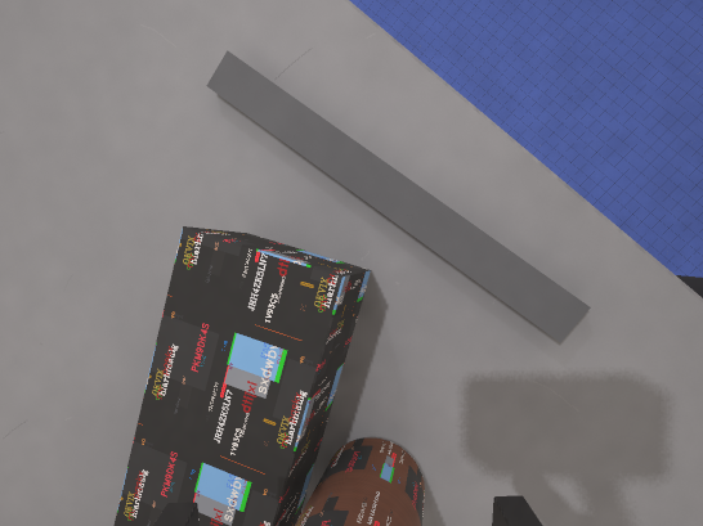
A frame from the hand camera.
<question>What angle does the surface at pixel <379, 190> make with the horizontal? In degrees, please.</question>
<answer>0°</answer>
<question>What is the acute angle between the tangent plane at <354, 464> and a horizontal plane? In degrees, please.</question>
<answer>90°</answer>
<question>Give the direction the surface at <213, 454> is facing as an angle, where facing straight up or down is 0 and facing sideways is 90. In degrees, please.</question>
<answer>0°</answer>
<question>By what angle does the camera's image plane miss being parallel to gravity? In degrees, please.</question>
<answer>78°</answer>
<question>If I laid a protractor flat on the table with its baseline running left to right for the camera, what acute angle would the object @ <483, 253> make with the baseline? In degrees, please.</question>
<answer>36°</answer>
